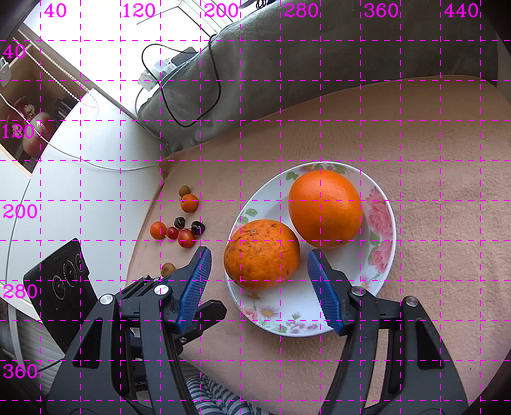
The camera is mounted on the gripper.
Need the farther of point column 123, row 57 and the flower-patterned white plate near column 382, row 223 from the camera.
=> point column 123, row 57
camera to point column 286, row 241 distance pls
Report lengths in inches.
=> 6.4
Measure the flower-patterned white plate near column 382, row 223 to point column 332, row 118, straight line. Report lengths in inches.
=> 7.5
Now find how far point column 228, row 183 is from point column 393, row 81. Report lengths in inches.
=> 13.2
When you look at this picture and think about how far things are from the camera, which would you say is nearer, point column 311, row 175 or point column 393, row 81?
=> point column 311, row 175
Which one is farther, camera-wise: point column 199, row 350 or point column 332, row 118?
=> point column 332, row 118
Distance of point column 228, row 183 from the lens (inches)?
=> 13.7
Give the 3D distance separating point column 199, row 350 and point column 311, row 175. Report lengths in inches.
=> 10.2
